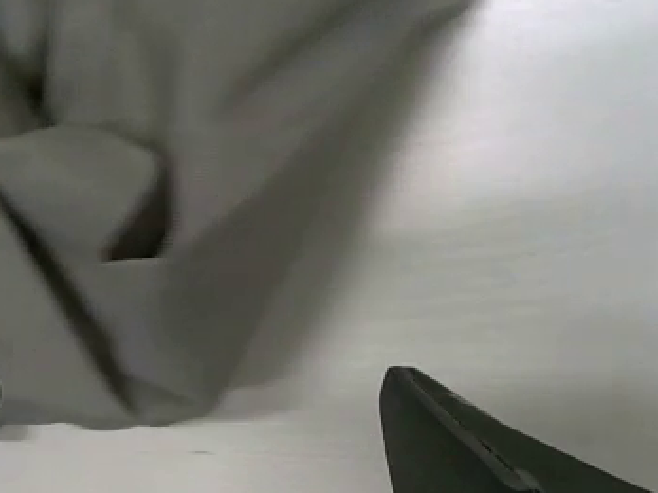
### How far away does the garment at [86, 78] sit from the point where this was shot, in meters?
0.264 metres

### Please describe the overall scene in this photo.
A grey, folded piece of fabric lies across a pale, light-coloured surface, covering the left and upper part of the view. A dark, pointed object, probably part of the gripper, enters from the bottom right. The image is rather blurry.

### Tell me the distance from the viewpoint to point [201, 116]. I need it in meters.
0.255 metres

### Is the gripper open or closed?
This cannot be determined, as only one dark part that may belong to the gripper is visible.

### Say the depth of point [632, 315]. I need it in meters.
0.241 metres

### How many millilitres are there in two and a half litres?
There are 2,500 millilitres in two and a half litres.

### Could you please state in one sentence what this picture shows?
The picture shows a crumpled grey cloth on a pale surface, with a dark, pointed object at the lower right edge.

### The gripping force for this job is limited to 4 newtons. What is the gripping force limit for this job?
The gripping force limit is 4 newtons.

